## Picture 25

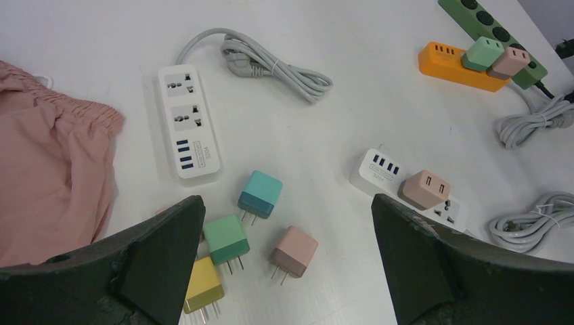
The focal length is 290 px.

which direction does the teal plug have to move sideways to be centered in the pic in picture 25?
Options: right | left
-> left
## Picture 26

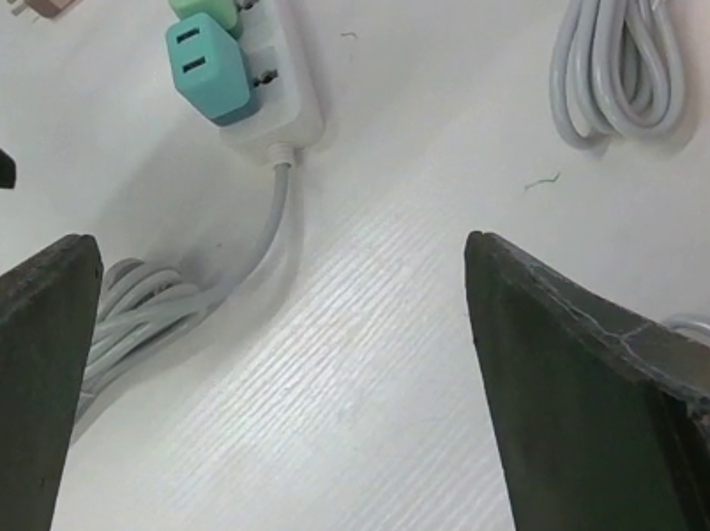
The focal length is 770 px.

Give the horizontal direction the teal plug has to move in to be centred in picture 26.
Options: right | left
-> right
